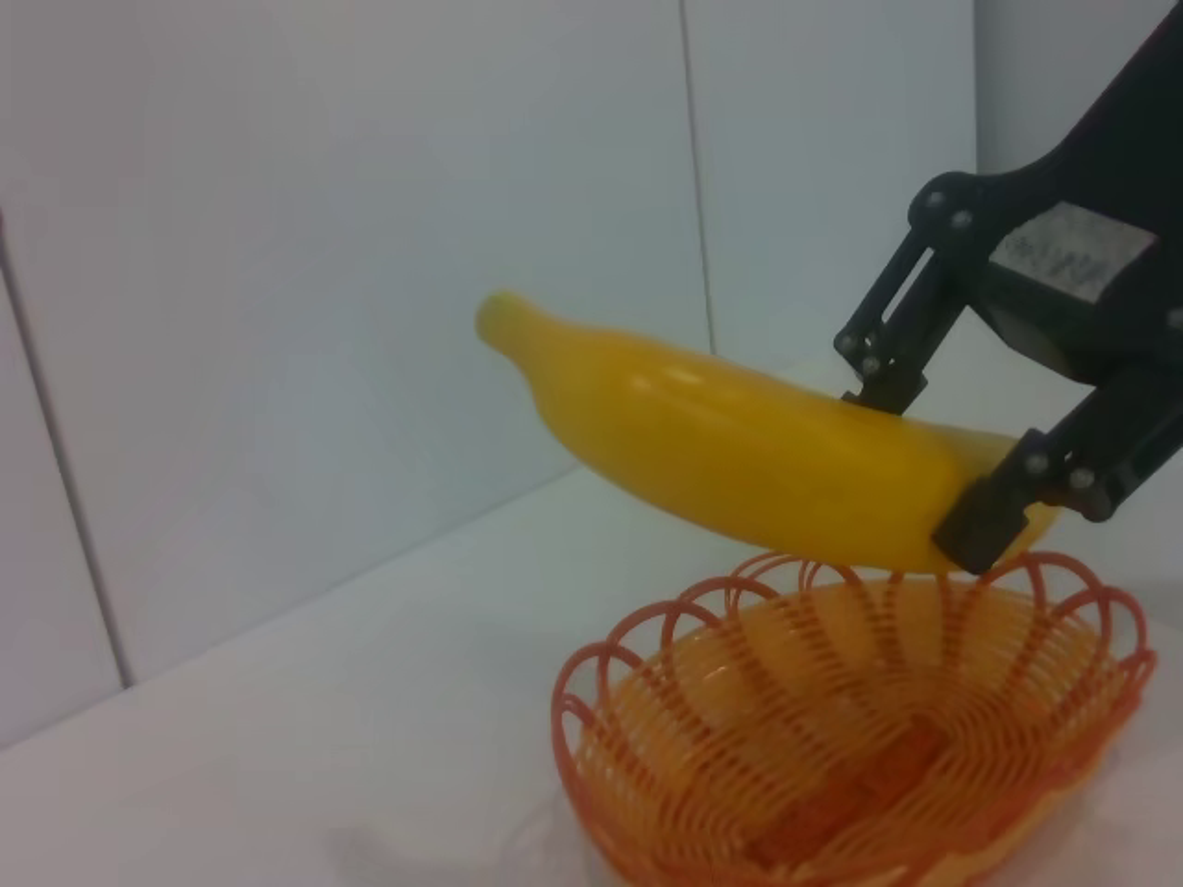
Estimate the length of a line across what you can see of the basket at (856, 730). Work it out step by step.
Actual span ≈ 13.9 cm
Edge pixels: (553, 720), (1124, 720)
Apparent span = 1124 - 553 = 571 px
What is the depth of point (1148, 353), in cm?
22.1
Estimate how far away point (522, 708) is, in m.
0.39
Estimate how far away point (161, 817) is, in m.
0.36
